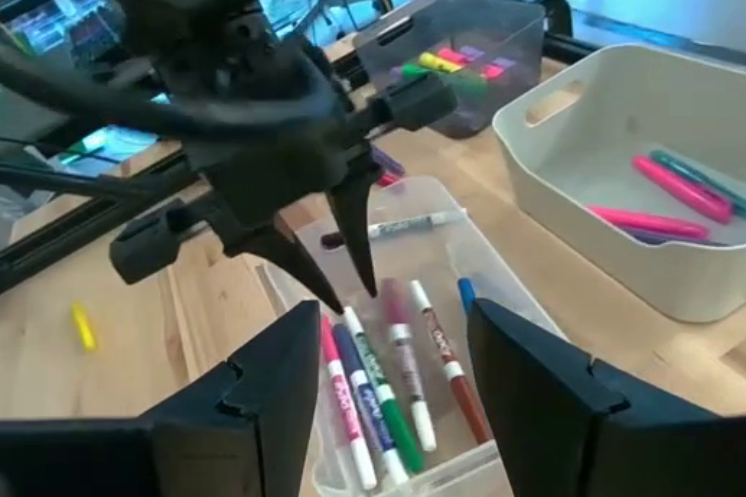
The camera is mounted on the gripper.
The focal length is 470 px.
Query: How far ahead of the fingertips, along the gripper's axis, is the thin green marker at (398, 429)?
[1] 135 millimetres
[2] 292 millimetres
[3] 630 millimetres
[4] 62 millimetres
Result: [1]
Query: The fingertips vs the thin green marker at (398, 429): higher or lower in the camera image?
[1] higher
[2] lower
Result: [1]
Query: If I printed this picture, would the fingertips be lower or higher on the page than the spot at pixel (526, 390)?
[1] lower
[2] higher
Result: [2]
